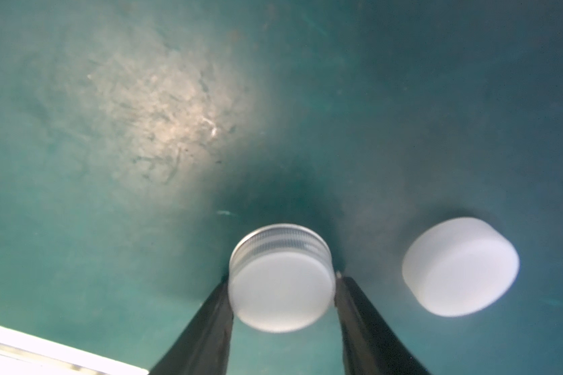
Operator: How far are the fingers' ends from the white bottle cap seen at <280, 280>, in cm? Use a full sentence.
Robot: The gap between the jaw tips and the white bottle cap seen at <280, 280> is about 2.1 cm.
